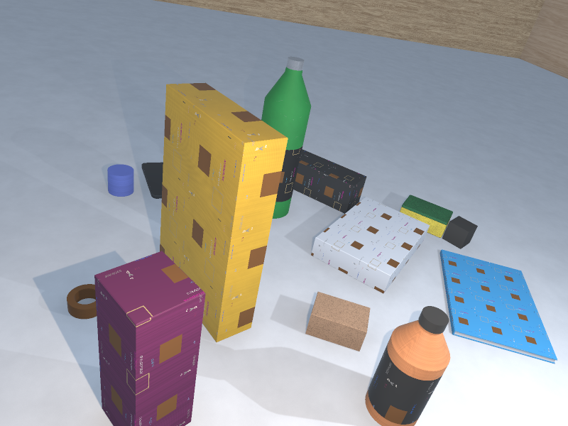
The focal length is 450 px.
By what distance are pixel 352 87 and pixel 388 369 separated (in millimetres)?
1578

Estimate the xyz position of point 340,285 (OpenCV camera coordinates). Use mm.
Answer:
(98, 125, 774)

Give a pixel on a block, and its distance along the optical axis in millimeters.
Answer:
[459,232], 937 millimeters

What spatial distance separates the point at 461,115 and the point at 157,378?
69.22 inches

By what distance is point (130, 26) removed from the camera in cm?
215.2

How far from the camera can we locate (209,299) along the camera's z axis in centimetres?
60.9

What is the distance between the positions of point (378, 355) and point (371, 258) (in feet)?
0.604

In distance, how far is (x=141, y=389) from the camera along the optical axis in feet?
1.363

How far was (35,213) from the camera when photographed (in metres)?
0.793

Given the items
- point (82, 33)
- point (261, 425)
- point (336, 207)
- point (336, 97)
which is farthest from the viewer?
point (82, 33)

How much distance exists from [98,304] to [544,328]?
71.1 cm

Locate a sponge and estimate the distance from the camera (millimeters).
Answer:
[427,214], 964 millimeters

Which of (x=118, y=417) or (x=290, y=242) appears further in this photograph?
(x=290, y=242)

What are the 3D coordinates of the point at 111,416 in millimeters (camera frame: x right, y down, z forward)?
(-189, 223, 489)

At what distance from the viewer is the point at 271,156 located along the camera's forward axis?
0.497m

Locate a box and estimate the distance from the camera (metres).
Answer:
[219,199], 0.531 metres

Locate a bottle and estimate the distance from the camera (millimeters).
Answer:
[409,370], 500 millimeters

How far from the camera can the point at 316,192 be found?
1.007m

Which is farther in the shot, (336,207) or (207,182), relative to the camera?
(336,207)

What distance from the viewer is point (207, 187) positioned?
54.7 centimetres

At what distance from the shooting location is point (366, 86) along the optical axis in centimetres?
196.9
